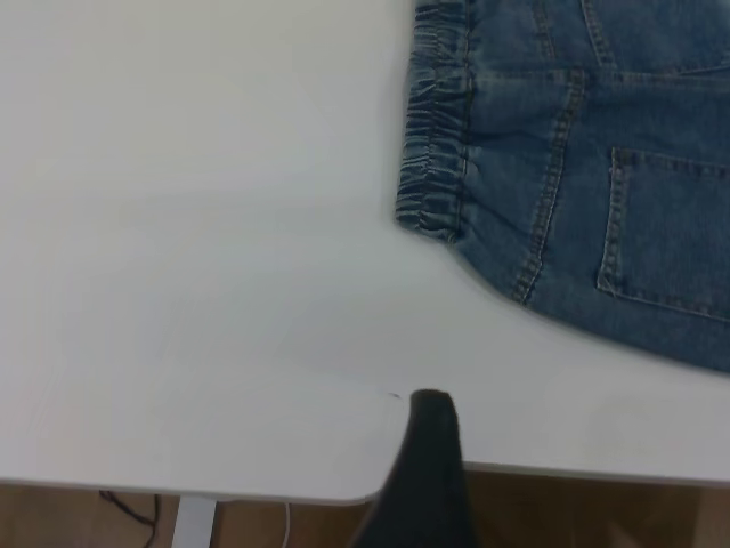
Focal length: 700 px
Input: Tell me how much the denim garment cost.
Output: I can't tell what the denim garment cost from this photo.
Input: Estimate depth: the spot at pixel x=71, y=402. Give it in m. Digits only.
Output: 0.401
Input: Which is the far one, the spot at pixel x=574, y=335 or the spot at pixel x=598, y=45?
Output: spot at pixel x=598, y=45
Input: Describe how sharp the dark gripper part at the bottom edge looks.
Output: Blurry and out of focus.
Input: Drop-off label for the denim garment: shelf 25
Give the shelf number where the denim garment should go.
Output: The denim garment should go on shelf 25.
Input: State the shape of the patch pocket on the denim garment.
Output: The visible part of the pocket looks roughly rectangular.
